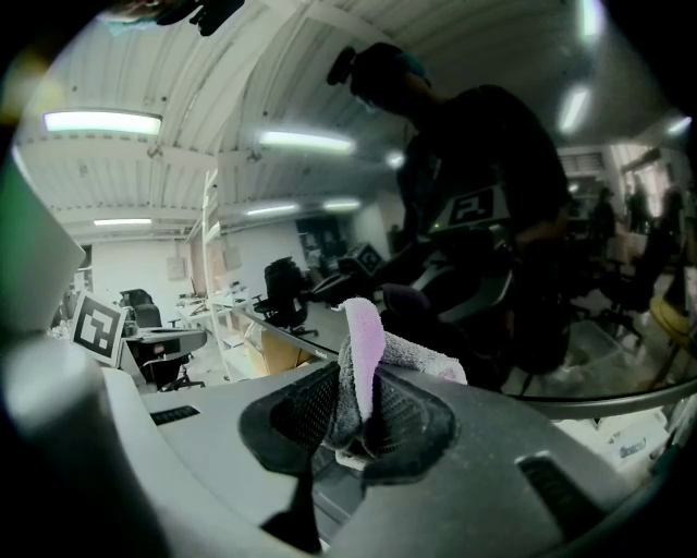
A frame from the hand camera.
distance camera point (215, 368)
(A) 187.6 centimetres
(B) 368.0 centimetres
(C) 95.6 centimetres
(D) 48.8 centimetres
A
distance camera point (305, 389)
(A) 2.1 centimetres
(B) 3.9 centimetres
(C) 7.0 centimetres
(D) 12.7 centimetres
C
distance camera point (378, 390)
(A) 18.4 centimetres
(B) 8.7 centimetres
B
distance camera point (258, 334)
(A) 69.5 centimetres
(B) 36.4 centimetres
A
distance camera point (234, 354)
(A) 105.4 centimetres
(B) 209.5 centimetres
A
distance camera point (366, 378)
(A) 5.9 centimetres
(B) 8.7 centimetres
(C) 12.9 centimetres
B
